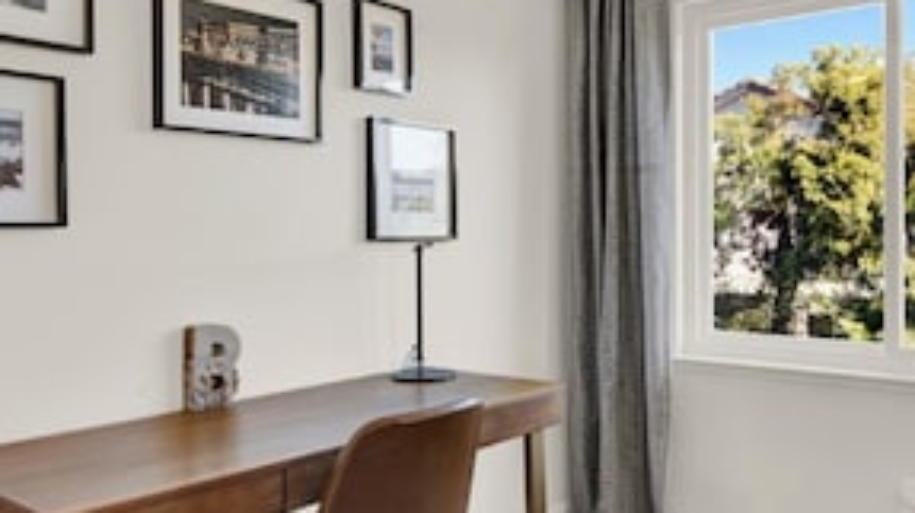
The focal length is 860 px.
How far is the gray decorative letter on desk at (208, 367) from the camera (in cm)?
216.5
